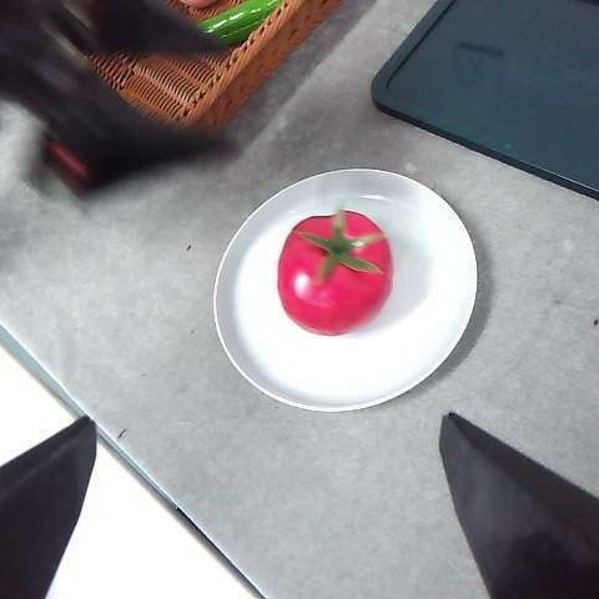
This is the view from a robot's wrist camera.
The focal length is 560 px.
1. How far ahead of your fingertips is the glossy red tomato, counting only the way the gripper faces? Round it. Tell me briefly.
About 9 inches, forward only.
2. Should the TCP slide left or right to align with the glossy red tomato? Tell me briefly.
Easy: right.
